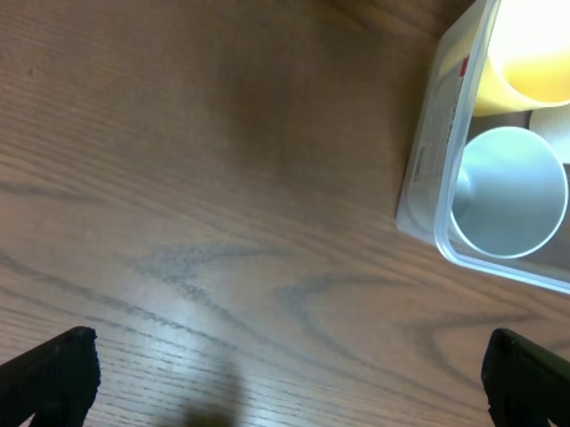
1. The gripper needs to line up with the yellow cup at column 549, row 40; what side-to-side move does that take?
Right: 0.168 meters
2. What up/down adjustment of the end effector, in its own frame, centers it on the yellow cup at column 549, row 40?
Up: 0.055 meters
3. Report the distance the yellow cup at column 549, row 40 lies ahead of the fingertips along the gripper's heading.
Roughly 0.206 meters
